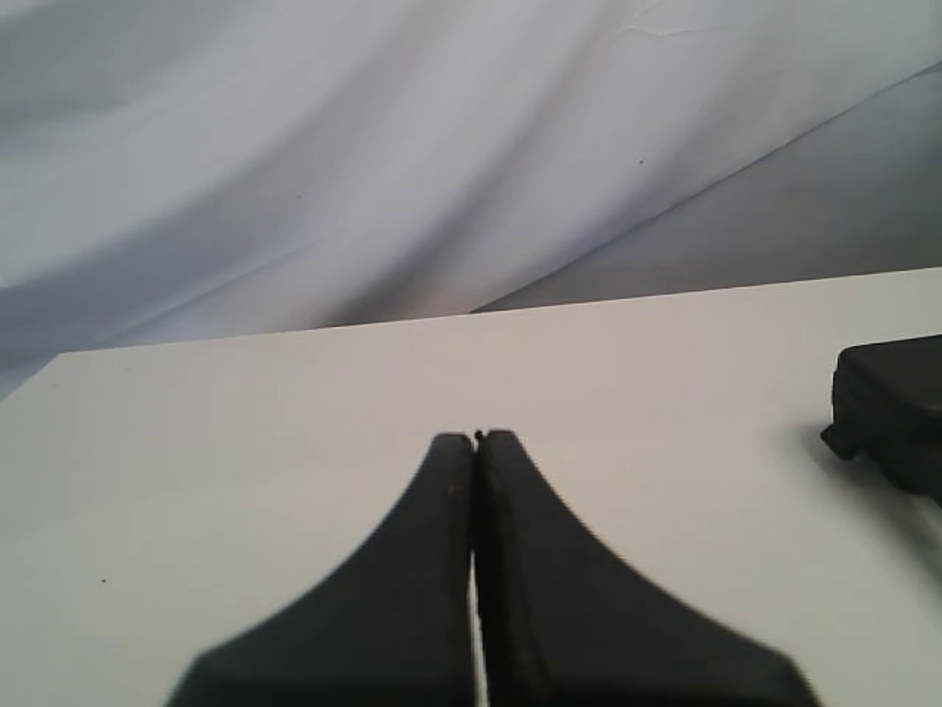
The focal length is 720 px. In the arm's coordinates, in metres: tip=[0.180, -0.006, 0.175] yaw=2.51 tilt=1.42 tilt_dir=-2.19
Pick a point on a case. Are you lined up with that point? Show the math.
Case: pixel (892, 413)
Spot straight below the gripper: below the image
Offset right in the image ≈ 0.213 m
Offset up in the image ≈ 0.237 m
Image right, in the arm's axes = (cos(yaw), sin(yaw)) = (cos(2.51), sin(2.51)) = (-0.807, 0.590)
Image up, in the arm's axes = (-sin(yaw), cos(yaw)) = (-0.590, -0.807)
Move = offset right × image right + offset up × image up = 0.213 × (-0.807, 0.590) + 0.237 × (-0.590, -0.807) = (-0.312, -0.066) m
Target = tip + move = (0.180, -0.006) + (-0.312, -0.066) = (-0.132, -0.072) m
Distance to move = √((-0.312)² + (-0.066)²) = 0.319 m
Lined up (within 0.02 m)? 0.319 ≥ 0.02, so no
